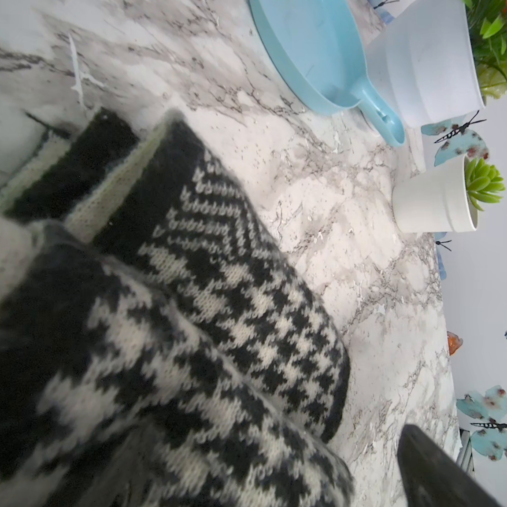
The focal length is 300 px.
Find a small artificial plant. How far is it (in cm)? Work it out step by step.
Pixel: (484, 182)
Endpoints: (478, 157), (489, 203)
Span in the image = sqrt((489 - 478)^2 + (203 - 157)^2) = 47 px
True span: about 5.5 cm
Distance from the camera = focal length * true span / span in the image = 300 * 5.5 / 47 = 35.1 cm
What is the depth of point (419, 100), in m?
0.319
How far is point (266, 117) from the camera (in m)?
0.229
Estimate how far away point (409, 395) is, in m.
0.400
